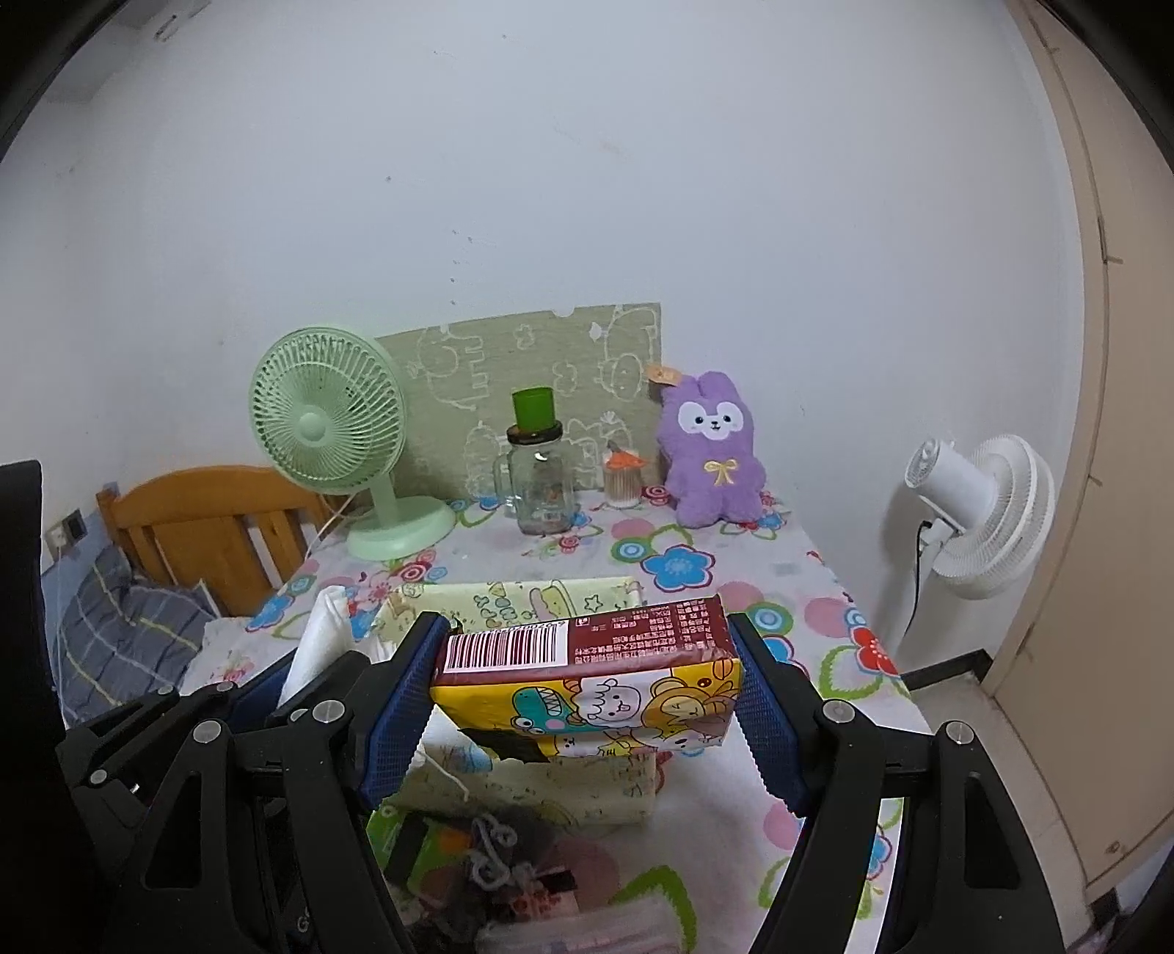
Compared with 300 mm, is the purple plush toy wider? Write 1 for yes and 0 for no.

0

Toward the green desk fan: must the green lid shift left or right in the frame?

left

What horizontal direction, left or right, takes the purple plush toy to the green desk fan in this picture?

left

